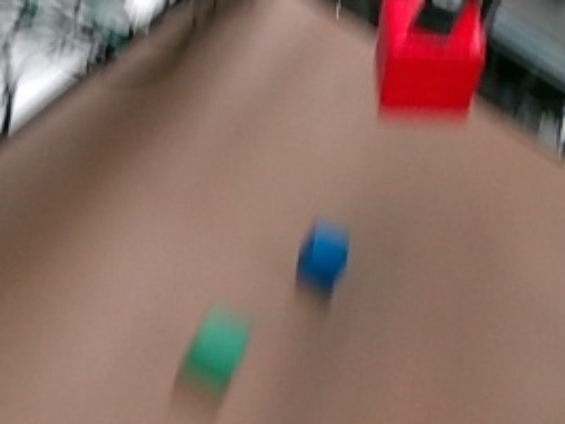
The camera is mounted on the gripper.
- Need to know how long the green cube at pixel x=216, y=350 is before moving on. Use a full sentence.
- The maximum extent of the green cube at pixel x=216, y=350 is roughly 8.5 cm.
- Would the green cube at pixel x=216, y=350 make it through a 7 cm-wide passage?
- yes
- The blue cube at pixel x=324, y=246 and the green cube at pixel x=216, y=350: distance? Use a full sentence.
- Measured point to point, the blue cube at pixel x=324, y=246 and the green cube at pixel x=216, y=350 are 23.7 cm apart.
